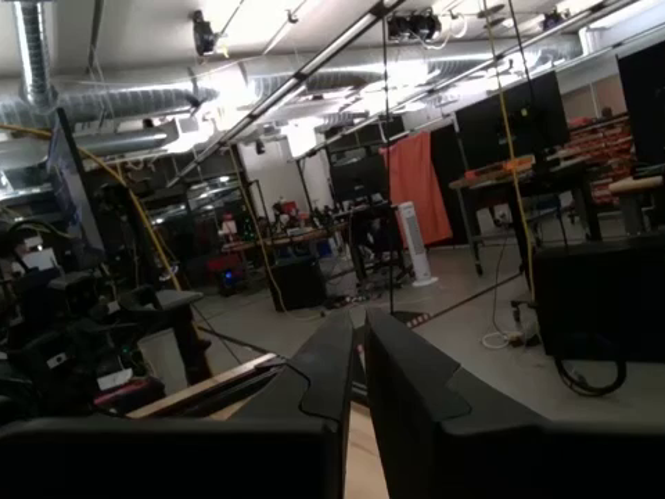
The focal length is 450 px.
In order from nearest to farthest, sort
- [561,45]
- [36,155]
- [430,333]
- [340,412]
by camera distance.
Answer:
[340,412] < [430,333] < [36,155] < [561,45]

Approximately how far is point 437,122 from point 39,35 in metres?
4.20

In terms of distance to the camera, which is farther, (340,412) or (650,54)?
(650,54)

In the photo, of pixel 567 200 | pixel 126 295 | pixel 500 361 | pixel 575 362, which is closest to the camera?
pixel 126 295

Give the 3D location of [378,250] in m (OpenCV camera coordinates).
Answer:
(0.481, 0.008, 4.791)

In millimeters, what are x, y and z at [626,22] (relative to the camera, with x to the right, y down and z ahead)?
(3345, -2580, 5244)

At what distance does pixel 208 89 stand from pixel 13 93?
5.560 feet

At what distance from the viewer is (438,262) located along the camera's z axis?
5.27 metres

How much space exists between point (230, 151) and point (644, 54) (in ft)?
13.32

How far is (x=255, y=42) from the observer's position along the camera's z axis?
4.45 m

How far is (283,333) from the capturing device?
397.2 cm

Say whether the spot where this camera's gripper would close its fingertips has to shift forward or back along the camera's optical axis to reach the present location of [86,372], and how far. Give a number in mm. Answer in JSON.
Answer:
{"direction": "forward", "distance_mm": 384}

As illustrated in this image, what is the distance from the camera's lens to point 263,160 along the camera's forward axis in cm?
549.3

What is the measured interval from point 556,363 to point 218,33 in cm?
369.6

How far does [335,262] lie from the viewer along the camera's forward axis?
5.12m

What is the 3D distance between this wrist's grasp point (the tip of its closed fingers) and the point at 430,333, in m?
3.23

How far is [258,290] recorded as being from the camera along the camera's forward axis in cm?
568.3

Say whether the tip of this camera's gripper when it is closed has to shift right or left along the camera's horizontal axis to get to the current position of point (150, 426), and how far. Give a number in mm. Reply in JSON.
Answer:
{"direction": "left", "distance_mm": 20}

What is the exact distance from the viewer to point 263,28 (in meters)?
4.25

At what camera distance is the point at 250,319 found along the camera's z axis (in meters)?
4.80

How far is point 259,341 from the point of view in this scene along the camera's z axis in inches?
153.11

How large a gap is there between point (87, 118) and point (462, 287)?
370.1 cm

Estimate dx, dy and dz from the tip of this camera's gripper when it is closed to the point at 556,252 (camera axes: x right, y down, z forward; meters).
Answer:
(1.098, -0.001, 2.162)

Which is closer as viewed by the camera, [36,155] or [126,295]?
[126,295]

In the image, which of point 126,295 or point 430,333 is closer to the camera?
point 126,295

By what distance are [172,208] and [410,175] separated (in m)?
2.92

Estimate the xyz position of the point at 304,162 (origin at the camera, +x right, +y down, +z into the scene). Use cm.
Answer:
(-35.6, -105.9, 552.7)
